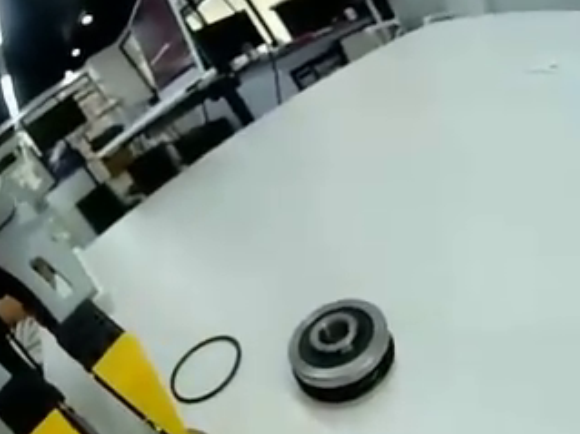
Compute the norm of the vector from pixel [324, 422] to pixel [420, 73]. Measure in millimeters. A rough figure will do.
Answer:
Just about 499 mm.
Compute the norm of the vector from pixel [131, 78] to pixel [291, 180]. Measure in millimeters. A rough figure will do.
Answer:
Just about 4300 mm.
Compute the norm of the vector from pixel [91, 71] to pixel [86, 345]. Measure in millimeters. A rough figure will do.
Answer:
Just about 4573 mm.
